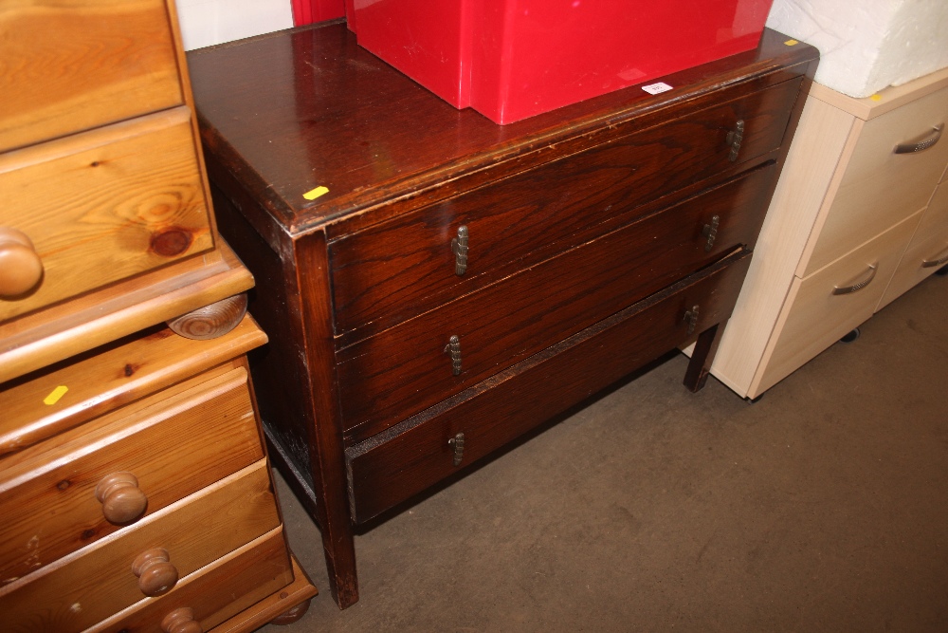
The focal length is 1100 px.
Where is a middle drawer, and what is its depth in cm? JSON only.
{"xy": [542, 305], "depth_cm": 170.2}
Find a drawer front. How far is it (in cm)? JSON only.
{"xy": [542, 213], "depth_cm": 157.5}
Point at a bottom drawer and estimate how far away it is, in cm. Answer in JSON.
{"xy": [534, 391], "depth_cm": 181.6}
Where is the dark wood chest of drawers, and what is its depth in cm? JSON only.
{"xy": [473, 251], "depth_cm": 152.8}
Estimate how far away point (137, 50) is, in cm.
118.6
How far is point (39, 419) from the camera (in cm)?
131.7
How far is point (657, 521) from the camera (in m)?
2.08
